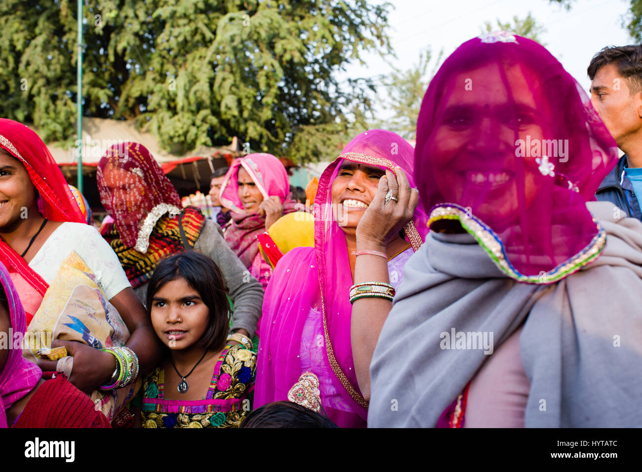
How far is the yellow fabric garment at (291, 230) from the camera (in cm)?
312.0
